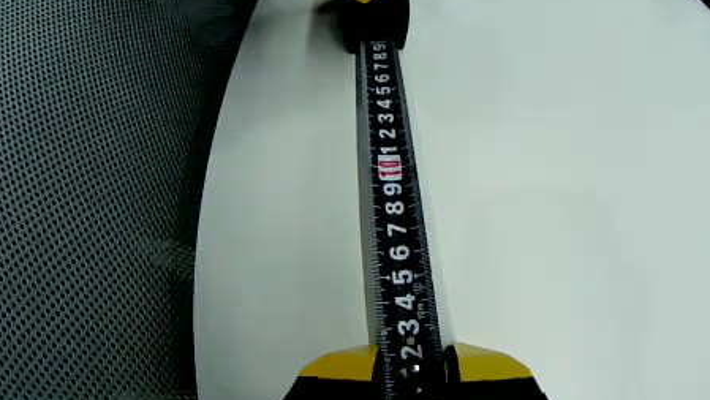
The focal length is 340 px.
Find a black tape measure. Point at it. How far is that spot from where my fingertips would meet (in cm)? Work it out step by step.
Where the fingertips would meet: at (416, 343), depth ≈ 12.5 cm
Black tape measure: at (399, 286), depth ≈ 12.9 cm
Forward = object depth - fingertip depth = 12.9 - 12.5 = 0.4 cm
Right of the fingertips ≈ -0.7 cm
Down from the fingertips ≈ -2.3 cm
Distance = √(forward² + right² + down²) = √(0.4² + (-0.7)² + (-2.3)²) = 2.4 cm
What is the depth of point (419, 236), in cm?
14.0
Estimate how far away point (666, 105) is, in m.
0.187
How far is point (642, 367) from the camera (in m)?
0.116
